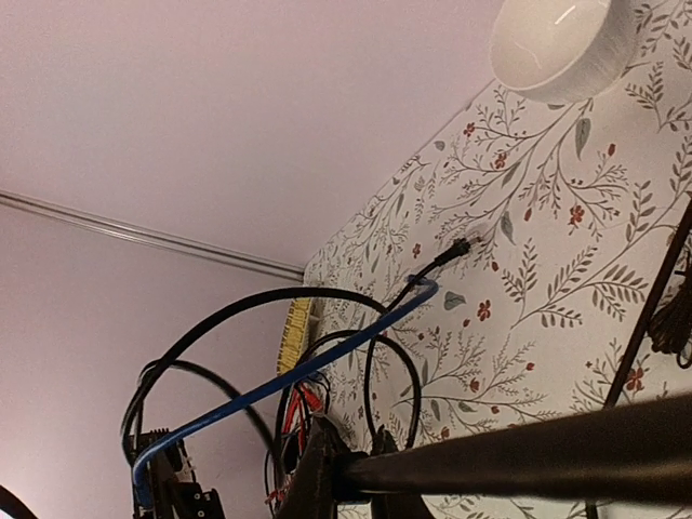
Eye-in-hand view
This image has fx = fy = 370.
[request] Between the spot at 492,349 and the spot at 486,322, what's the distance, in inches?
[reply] 1.0
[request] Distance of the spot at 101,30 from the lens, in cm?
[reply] 29.4
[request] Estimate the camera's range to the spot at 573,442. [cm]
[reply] 3.9
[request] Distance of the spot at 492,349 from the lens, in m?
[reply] 0.262
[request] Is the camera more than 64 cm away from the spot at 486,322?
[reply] No
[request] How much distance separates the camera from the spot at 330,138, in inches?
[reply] 18.3
